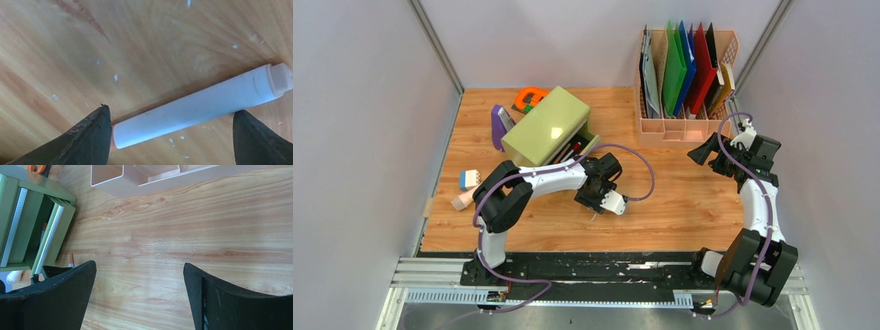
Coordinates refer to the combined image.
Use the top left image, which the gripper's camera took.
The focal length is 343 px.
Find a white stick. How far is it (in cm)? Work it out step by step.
Position in the image: (201, 106)
Edges: (198, 91), (207, 120)
Size in the image = sqrt((207 - 198)**2 + (120 - 91)**2) = 30 px
Actual size ~ 1.3 cm
Depth = focal length * actual size / size in the image = 343 * 1.3 / 30 = 14.9 cm
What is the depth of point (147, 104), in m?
0.162
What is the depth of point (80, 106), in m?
0.175
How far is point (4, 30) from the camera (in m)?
0.146
